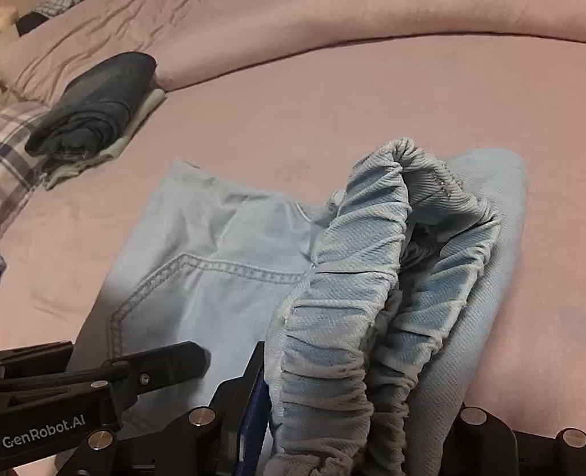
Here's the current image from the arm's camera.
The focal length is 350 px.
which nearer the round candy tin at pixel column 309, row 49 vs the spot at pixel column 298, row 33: Round candy tin not found
the elastic waistband at pixel column 367, row 279 distance from viewpoint: 8.5 cm
direct distance the spot at pixel column 432, row 7–the spot at pixel column 419, row 208: 35.9 cm
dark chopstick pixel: Not in the image
